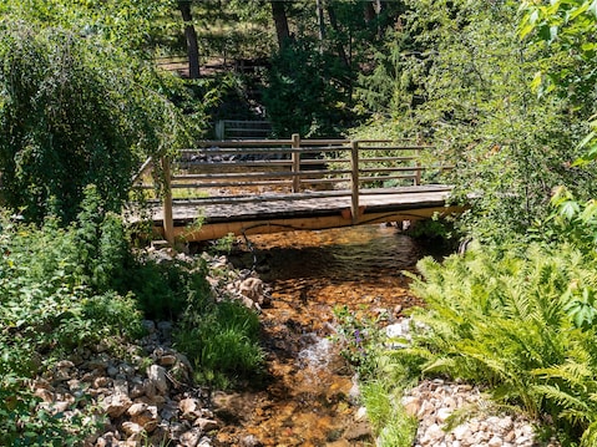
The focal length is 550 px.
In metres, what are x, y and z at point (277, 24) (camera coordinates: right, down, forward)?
(-0.82, -7.90, 22.00)

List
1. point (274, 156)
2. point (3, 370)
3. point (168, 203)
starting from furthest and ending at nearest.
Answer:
point (274, 156), point (168, 203), point (3, 370)

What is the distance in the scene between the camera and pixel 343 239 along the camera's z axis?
419 inches

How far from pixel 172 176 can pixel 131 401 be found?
3.87m

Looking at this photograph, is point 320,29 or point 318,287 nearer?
point 318,287

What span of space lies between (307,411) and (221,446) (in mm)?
892

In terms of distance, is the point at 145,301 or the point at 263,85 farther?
the point at 263,85

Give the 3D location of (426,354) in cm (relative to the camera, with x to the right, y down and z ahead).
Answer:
(104, 106, 442)

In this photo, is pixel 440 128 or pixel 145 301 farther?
pixel 440 128

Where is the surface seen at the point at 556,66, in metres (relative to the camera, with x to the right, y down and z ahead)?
(2.45, -1.49, 5.12)

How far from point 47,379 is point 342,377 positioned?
2.69 meters

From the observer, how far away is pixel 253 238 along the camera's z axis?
10.5 m

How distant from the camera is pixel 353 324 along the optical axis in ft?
19.2

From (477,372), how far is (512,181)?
255cm

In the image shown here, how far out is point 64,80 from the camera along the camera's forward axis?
18.2ft

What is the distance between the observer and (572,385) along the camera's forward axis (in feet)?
11.0

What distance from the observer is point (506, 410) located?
3.94 meters

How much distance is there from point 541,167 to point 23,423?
5.24 meters

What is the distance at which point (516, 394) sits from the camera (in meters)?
3.76

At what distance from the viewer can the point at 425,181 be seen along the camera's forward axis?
1111 centimetres

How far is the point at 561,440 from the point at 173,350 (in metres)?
3.43

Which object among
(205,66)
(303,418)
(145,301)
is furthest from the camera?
(205,66)

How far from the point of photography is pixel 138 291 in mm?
5785
